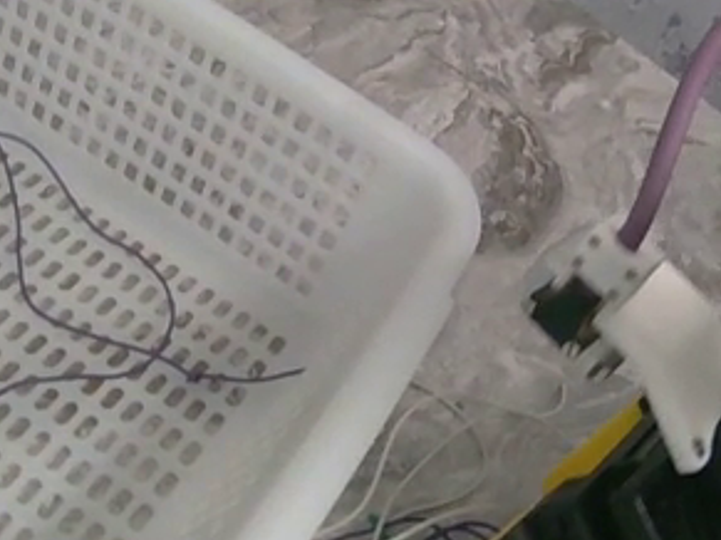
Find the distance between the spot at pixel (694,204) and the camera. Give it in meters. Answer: 0.569 m
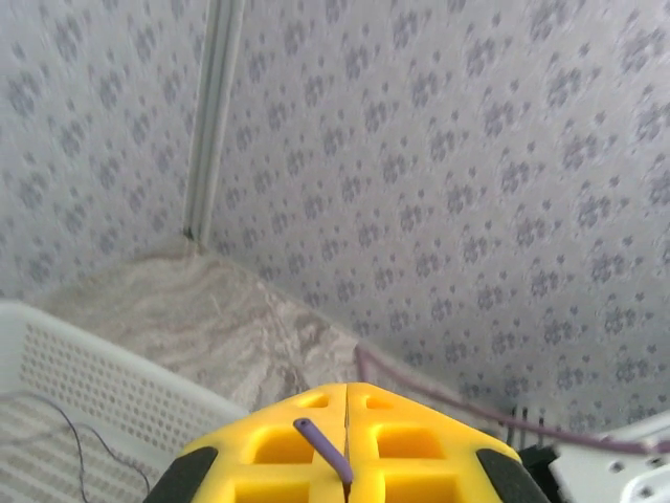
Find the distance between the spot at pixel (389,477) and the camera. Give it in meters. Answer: 0.058 m
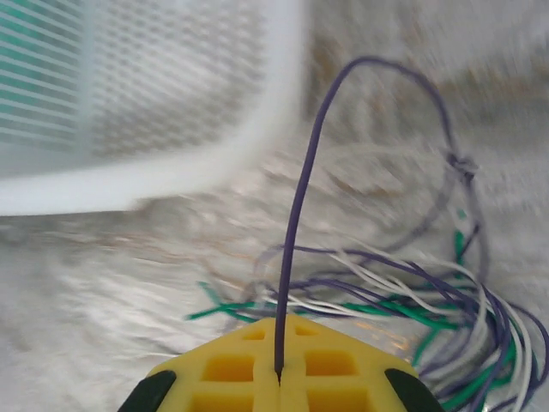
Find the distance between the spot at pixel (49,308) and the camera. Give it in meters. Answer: 0.293 m
